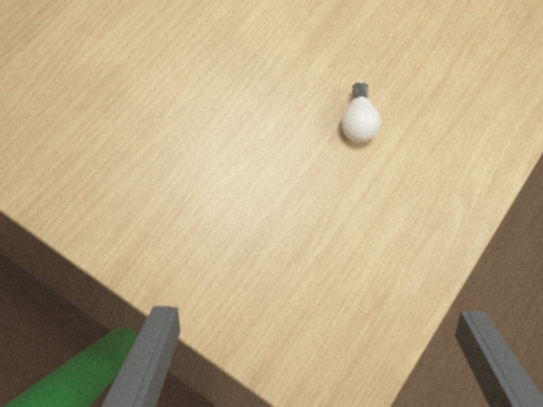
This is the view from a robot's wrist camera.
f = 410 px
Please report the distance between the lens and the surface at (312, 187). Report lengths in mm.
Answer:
The depth is 413 mm.
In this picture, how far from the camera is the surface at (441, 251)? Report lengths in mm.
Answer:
Around 422 mm.
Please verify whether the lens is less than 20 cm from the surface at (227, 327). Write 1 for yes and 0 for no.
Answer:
0
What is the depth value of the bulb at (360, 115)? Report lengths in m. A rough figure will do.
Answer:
I'd say 0.39 m.
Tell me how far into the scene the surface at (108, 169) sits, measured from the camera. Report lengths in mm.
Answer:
Looks like 390 mm.
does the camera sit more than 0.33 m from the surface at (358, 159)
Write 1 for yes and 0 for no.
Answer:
1
